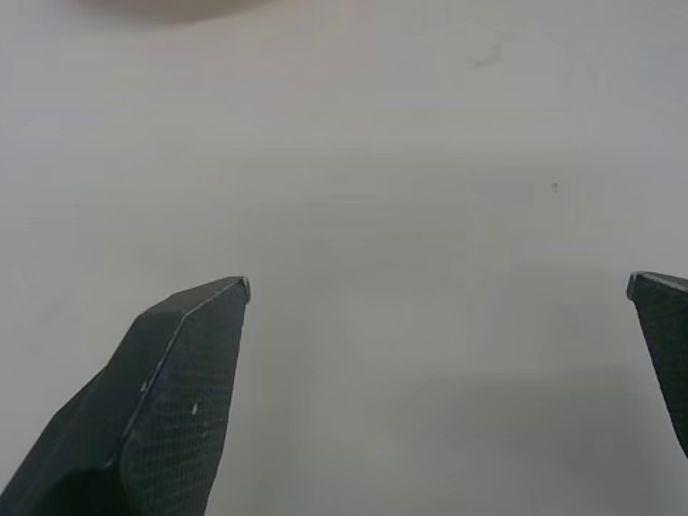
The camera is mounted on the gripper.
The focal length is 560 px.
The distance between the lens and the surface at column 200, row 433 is 76 millimeters.
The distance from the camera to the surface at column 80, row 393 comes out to 65 millimeters.
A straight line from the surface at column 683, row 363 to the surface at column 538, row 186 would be 67 millimeters long.
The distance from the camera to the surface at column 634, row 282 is 96 millimeters.
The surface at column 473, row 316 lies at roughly 121 millimeters from the camera.
